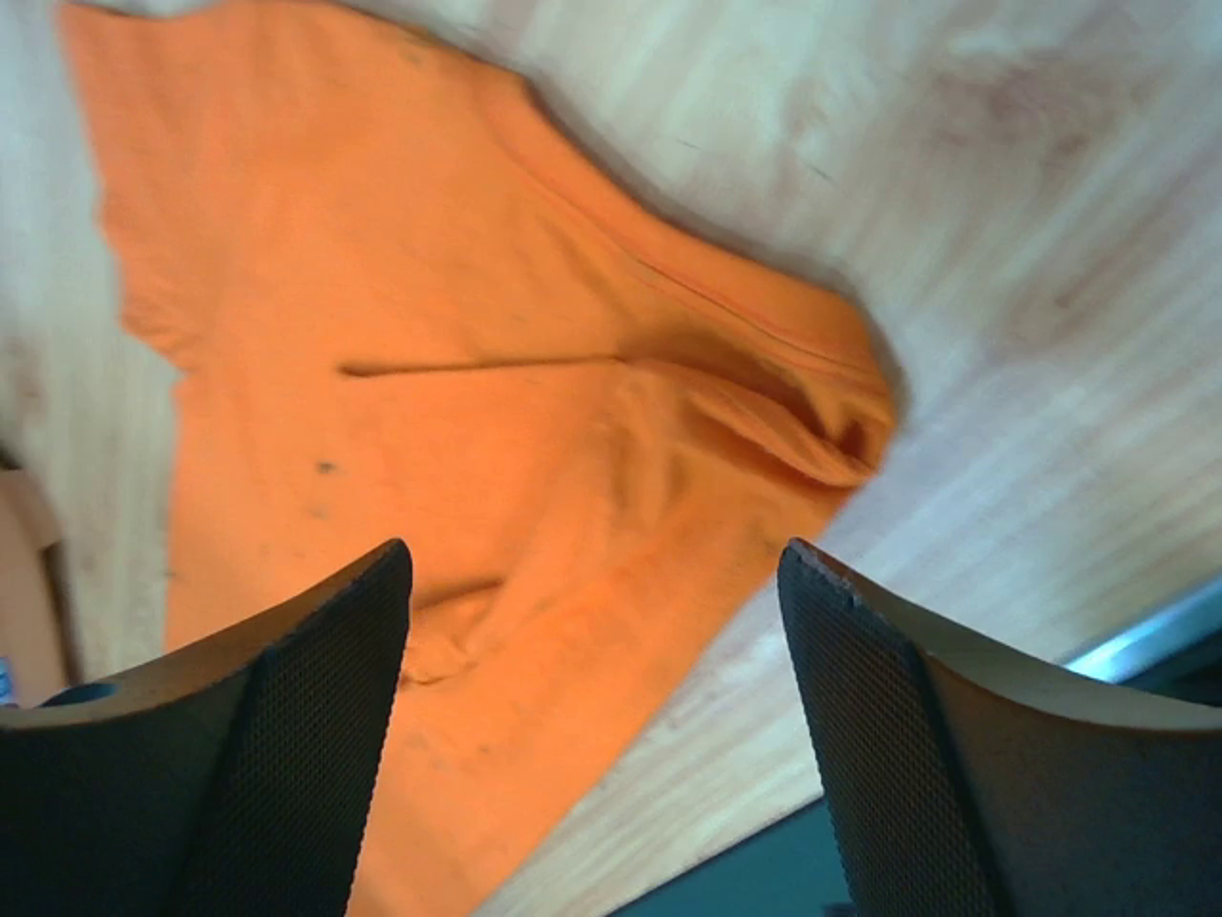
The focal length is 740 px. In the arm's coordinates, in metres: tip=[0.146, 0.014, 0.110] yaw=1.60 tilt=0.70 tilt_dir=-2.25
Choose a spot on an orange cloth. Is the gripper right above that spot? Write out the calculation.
Orange cloth: pixel (440, 339)
Going straight down, the gripper lands at: (760, 421)
Error right in the picture ≈ -0.140 m
Error up in the picture ≈ 0.000 m
Picture right, in the arm's axes = (cos(yaw), sin(yaw)) = (cos(1.60), sin(1.60)) = (-0.029, 1.000)
Picture up, in the arm's axes = (-sin(yaw), cos(yaw)) = (-1.000, -0.029)
Move = error right × picture right + error up × picture up = -0.140 × (-0.029, 1.000) + 0.000 × (-1.000, -0.029) = (0.004, -0.140) m
Target = tip + move = (0.146, 0.014) + (0.004, -0.140) = (0.150, -0.126) m
Distance to move = √(0.004² + (-0.140)²) = 0.140 m
Lined up (within 0.02 m)? 0.140 ≥ 0.02, so no
